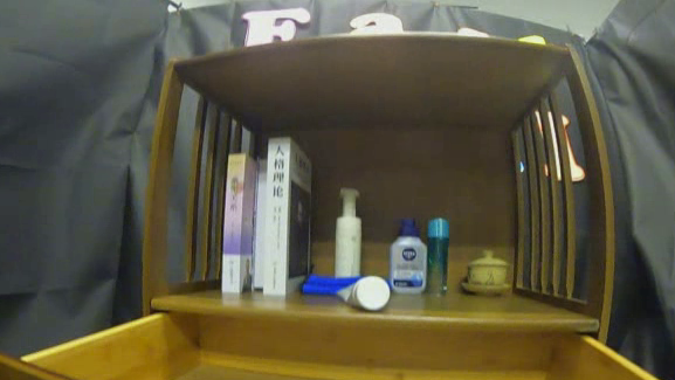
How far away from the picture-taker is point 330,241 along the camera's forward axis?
2.391ft

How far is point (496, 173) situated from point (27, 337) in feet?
3.634

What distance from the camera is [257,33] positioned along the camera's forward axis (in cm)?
152.1

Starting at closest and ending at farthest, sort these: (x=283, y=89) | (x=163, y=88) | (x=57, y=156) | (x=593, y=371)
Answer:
(x=593, y=371) → (x=163, y=88) → (x=283, y=89) → (x=57, y=156)

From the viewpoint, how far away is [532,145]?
1.967ft

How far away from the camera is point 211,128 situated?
0.615 metres

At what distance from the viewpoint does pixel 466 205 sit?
0.709 metres

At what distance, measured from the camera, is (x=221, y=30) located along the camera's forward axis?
4.898 ft

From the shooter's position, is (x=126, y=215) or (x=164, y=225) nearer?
(x=164, y=225)

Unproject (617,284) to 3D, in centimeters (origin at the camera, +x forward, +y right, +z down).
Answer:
(90.3, 85.4, 25.1)

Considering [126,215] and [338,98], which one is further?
[126,215]

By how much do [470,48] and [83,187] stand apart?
95.9 cm

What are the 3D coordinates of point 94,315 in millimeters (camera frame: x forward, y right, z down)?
(768, -610, 321)

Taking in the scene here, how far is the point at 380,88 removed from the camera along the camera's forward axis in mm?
604

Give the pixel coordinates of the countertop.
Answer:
(487, 309)

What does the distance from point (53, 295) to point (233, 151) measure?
1.965ft

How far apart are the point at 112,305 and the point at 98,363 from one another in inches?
27.16

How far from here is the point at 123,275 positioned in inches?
34.49
